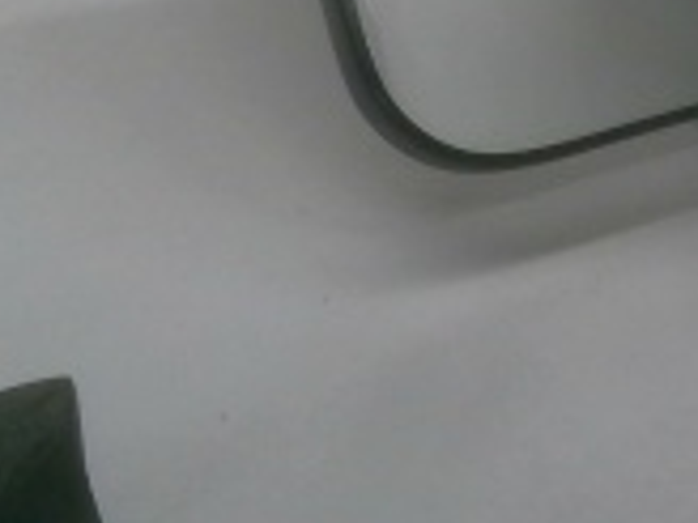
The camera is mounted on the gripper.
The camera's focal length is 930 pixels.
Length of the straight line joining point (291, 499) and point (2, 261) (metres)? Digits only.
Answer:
0.094
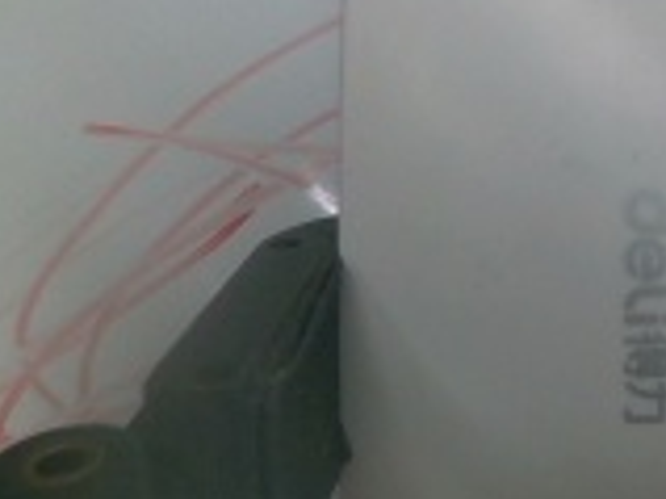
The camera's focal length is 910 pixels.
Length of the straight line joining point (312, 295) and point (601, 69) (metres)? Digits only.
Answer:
0.034
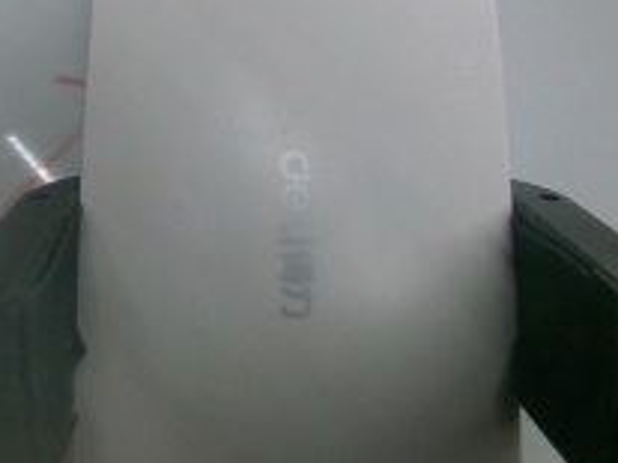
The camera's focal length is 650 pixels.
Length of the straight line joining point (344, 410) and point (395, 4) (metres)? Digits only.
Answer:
0.057
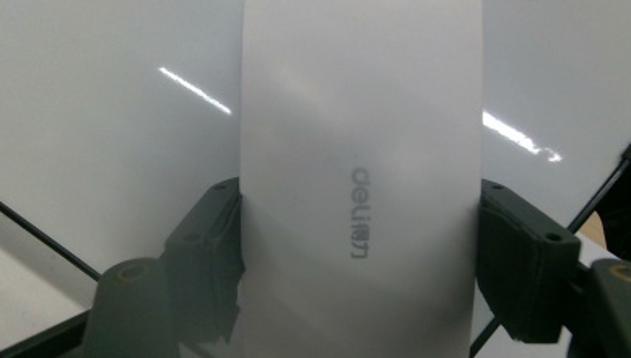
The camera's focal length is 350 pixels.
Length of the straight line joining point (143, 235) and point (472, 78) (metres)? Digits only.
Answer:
0.114
